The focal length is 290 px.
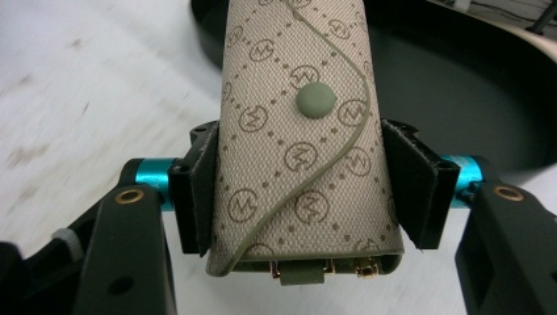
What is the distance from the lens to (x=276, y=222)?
0.08 meters

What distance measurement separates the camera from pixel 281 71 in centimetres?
9.7

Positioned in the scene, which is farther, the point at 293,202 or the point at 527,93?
the point at 527,93

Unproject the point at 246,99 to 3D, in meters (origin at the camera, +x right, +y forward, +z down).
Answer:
(-0.011, 0.097, -0.020)

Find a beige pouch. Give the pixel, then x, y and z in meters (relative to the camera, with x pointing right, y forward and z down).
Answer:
(298, 131), at (0.007, 0.090, -0.008)

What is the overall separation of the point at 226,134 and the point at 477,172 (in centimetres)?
7.7

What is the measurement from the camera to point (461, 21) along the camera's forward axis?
9.19 inches

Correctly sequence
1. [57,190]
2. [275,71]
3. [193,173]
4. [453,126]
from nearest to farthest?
[193,173] → [275,71] → [57,190] → [453,126]

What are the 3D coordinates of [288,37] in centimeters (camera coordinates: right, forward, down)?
(0.4, 10.1, -4.3)

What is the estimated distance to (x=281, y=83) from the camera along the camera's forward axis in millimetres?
96

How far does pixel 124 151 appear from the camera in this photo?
184mm

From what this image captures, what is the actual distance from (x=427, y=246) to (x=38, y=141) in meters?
0.23

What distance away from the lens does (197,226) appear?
8.0cm

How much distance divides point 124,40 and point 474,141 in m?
0.29

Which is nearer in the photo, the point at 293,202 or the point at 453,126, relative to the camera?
the point at 293,202

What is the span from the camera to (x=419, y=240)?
0.08 metres

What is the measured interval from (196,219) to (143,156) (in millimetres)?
122

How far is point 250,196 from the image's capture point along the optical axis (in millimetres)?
86
